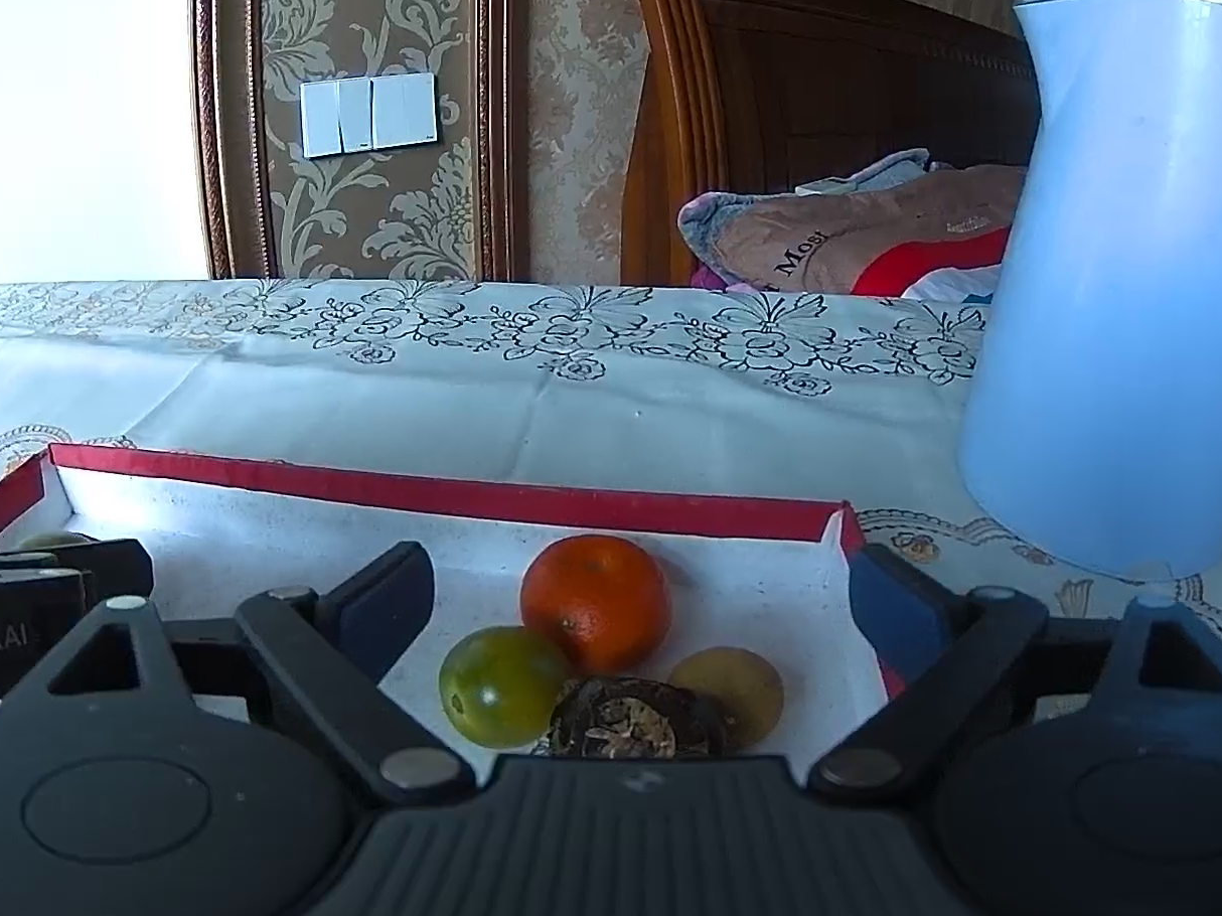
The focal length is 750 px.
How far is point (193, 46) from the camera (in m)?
0.653
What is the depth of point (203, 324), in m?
0.455
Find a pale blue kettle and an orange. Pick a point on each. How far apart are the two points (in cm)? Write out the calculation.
Pale blue kettle: pixel (1147, 343), depth ≈ 23.0 cm
Orange: pixel (593, 593), depth ≈ 20.1 cm
Difference across the image ≈ 21.1 cm
Depth difference = 23.0 − 20.1 = 2.9 cm
Total distance = √(difference across the image² + depth difference²) = √(21.1² + 2.9²) = 21.3 cm
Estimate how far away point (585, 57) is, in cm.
106.7
